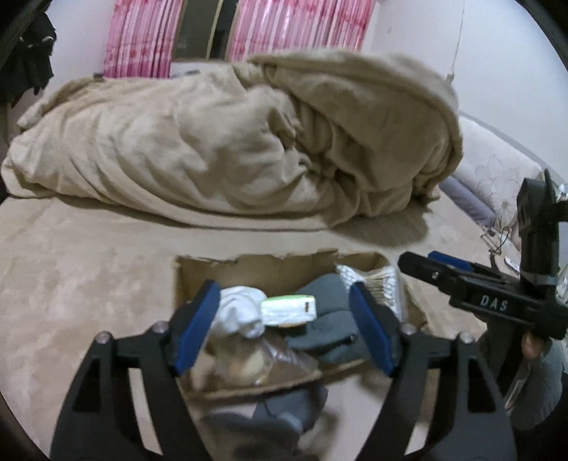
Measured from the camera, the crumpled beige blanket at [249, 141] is 11 in away.
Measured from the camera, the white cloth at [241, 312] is 6 in away.
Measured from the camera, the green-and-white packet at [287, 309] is 7 in away.
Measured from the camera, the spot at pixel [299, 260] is 9 in away.
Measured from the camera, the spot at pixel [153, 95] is 14 in away.
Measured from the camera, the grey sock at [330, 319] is 7 in away.
